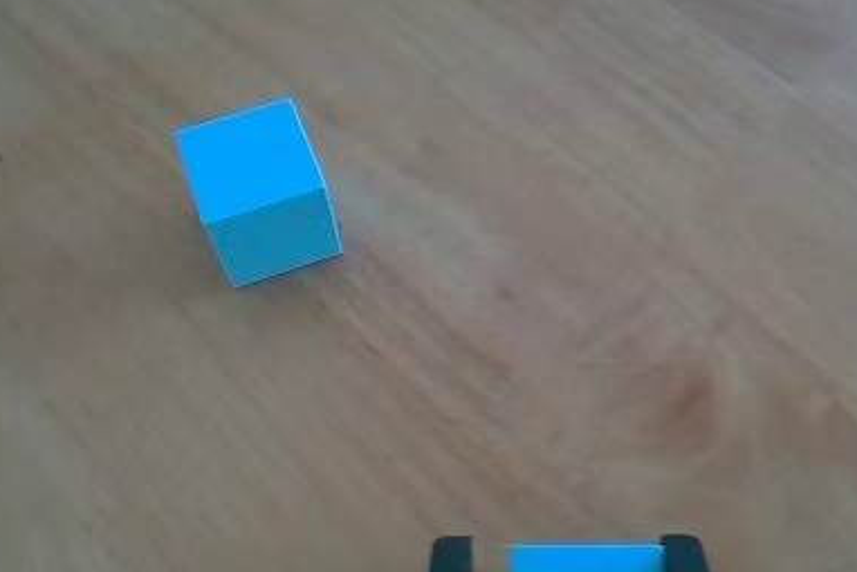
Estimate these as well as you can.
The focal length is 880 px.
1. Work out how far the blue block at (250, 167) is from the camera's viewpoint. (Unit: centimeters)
21.2 centimeters.
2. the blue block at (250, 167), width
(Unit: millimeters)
30 millimeters.
